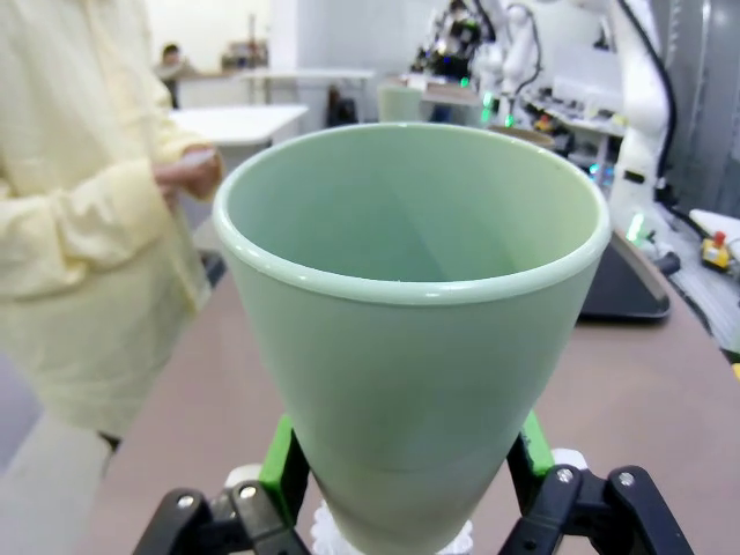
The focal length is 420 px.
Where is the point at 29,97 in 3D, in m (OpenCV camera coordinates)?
(-0.387, -0.212, 0.328)

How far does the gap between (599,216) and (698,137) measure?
450.9 cm

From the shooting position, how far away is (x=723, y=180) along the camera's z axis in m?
2.77

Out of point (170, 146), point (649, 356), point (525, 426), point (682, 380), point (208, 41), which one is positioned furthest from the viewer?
point (208, 41)

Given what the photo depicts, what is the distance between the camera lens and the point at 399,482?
9.5 centimetres

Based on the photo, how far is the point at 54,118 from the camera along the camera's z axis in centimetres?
36.4

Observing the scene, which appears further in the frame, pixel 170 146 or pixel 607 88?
pixel 607 88

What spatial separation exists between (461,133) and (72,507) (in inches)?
58.46

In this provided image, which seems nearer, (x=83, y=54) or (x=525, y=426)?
(x=525, y=426)

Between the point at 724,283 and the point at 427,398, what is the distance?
1146mm

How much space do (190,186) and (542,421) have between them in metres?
0.50

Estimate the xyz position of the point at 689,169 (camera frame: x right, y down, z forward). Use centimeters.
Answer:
(317.4, -113.7, 319.7)

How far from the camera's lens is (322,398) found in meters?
0.08

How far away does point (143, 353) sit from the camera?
549 millimetres

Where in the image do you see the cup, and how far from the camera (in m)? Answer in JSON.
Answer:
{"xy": [416, 335], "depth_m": 0.061}

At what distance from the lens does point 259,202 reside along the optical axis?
9.7cm

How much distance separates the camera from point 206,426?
0.29 m

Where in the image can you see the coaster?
(331, 540)

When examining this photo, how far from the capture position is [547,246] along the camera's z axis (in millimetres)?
102
